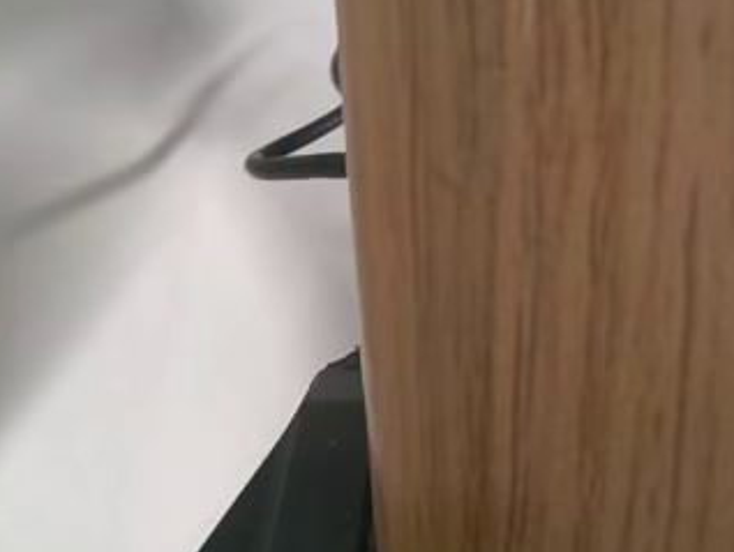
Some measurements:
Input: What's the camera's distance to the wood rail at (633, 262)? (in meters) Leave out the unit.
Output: 0.055
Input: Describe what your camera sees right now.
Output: A brown surface with vertical wood grain fills the right half of the view, very close to the camera. To its left is a pale, out-of-focus background with soft grey shadows. A bent dark wire-like piece and a dark angular shape stick out from behind the wood-grained edge.
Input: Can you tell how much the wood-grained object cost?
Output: No, its price can't be told from the photo.
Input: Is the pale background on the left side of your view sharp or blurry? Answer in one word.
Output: Blurry
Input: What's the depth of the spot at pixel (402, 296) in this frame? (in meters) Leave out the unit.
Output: 0.058
